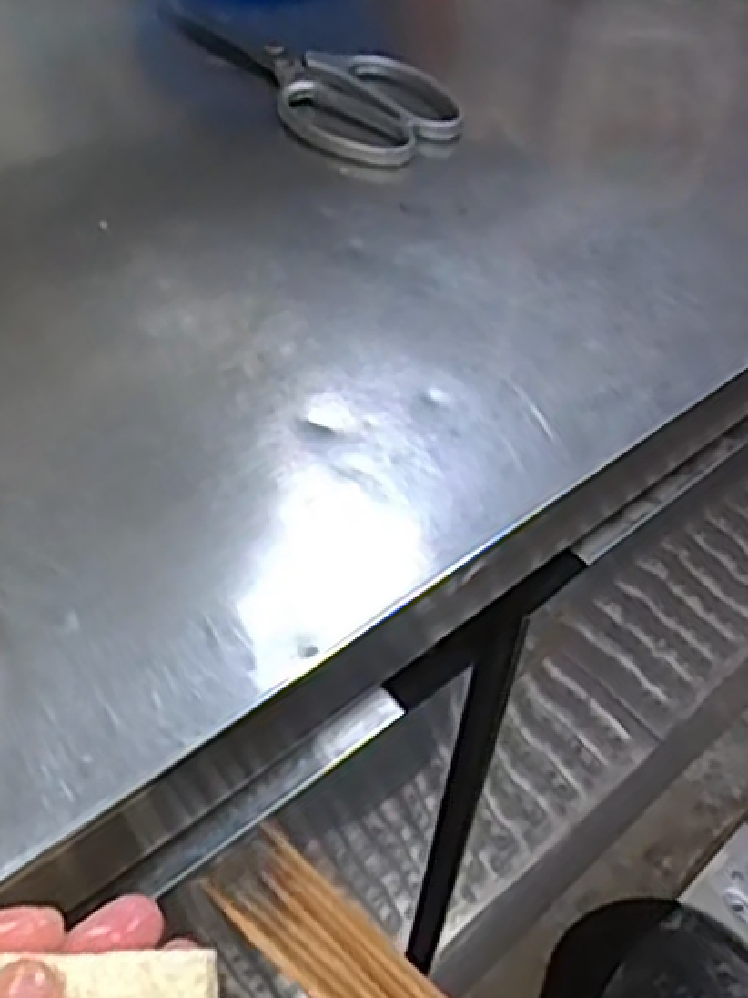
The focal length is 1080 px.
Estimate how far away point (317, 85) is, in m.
0.62
